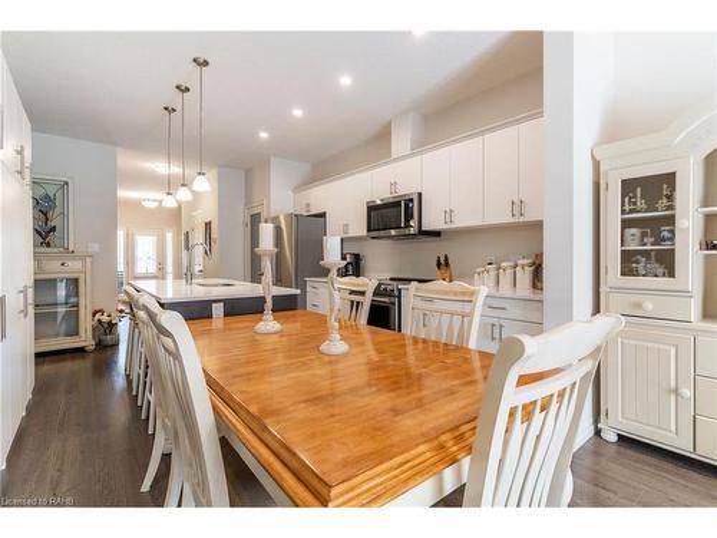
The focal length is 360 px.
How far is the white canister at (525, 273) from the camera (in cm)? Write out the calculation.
Endpoints: (525, 258), (524, 291)
True span ≈ 25.5 cm
Span in pixels = sqrt((525 - 524)^2 + (291 - 258)^2) = 33 px
Depth = focal length * true span / span in pixels = 360 * 25.5 / 33 = 278.2 cm
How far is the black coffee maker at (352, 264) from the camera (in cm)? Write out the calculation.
Endpoints: (351, 252), (351, 276)
True span ≈ 30.7 cm
Span in pixels = 276 - 252 = 24 px
Depth = focal length * true span / span in pixels = 360 * 30.7 / 24 = 460.5 cm
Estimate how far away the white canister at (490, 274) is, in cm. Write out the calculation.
Endpoints: (491, 262), (491, 289)
True span ≈ 21.8 cm
Span in pixels = 289 - 262 = 27 px
Depth = focal length * true span / span in pixels = 360 * 21.8 / 27 = 290.7 cm
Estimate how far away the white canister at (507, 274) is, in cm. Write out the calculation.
Endpoints: (507, 261), (507, 291)
True span ≈ 24.3 cm
Span in pixels = 291 - 261 = 30 px
Depth = focal length * true span / span in pixels = 360 * 24.3 / 30 = 291.6 cm
